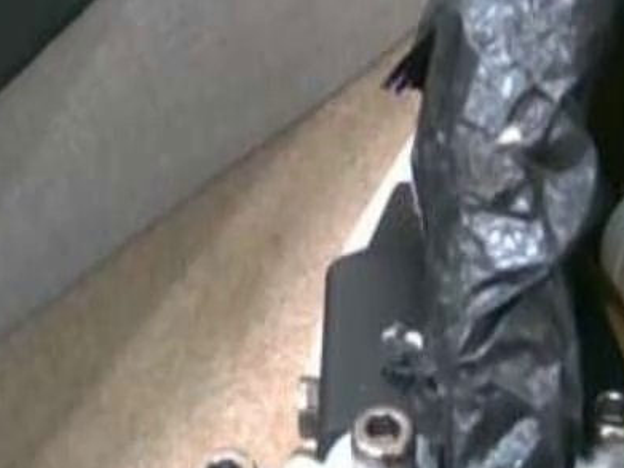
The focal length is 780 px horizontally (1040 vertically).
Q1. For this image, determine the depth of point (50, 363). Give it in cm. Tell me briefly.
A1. The distance between the lens and point (50, 363) is 56.7 cm.

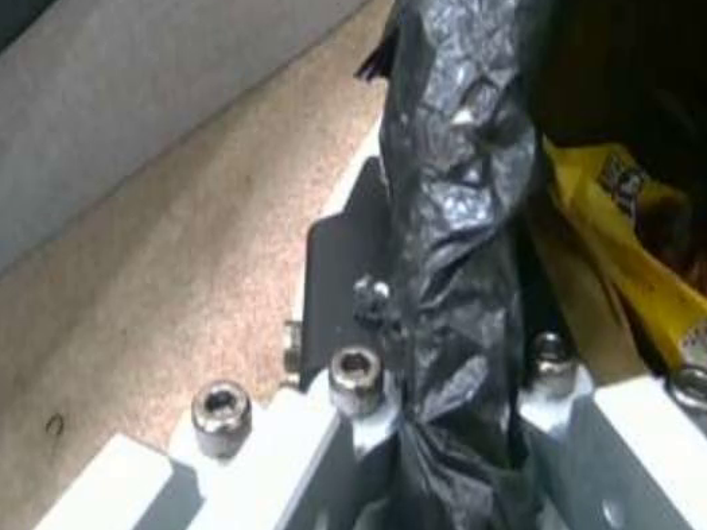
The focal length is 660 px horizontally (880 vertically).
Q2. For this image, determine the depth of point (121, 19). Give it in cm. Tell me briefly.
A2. The distance between the lens and point (121, 19) is 47.2 cm.

